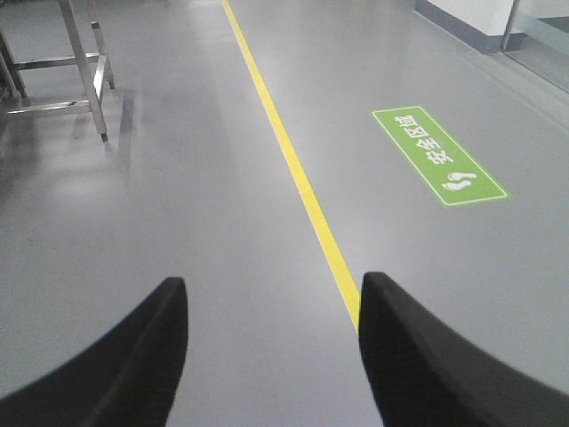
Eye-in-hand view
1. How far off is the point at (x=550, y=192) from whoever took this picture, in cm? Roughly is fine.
168 centimetres
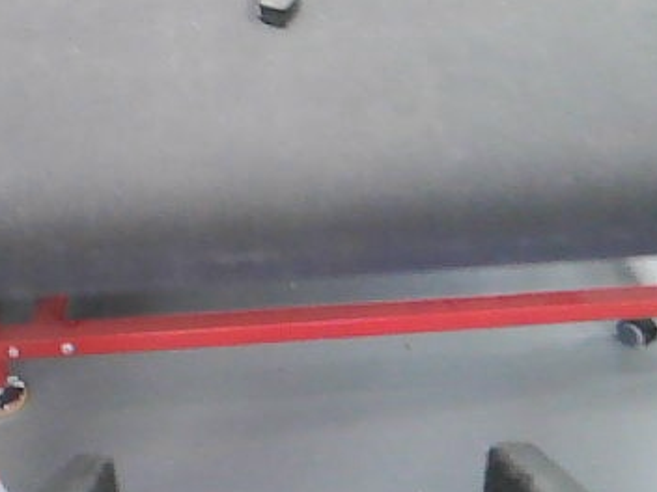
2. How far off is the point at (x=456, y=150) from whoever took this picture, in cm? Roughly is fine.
63 centimetres
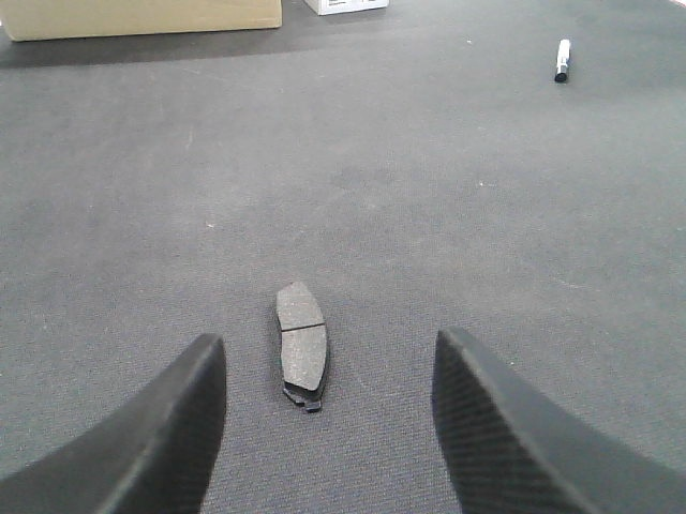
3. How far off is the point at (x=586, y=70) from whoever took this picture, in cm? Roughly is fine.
78 centimetres
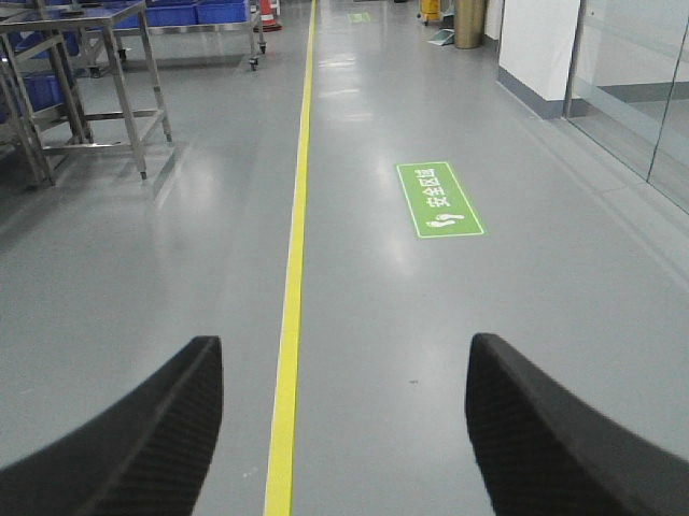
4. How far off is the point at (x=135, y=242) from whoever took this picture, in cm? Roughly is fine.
219 centimetres
